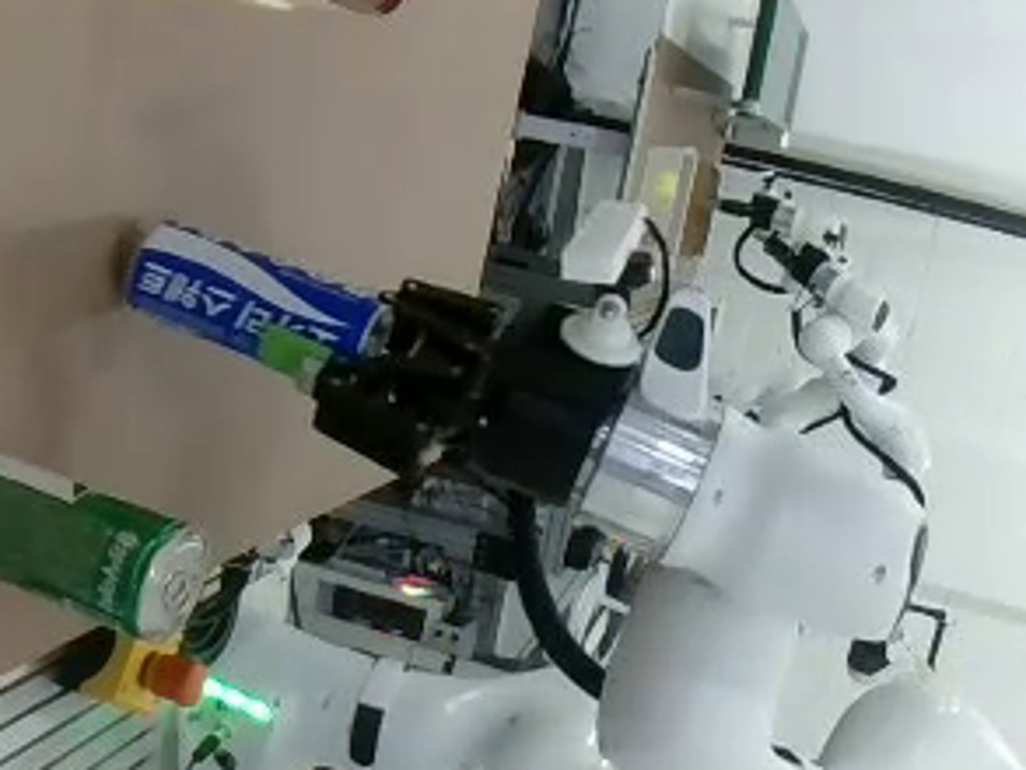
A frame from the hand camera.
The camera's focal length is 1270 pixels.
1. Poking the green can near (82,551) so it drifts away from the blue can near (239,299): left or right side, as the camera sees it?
right
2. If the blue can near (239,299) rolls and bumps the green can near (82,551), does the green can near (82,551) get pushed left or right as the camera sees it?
left
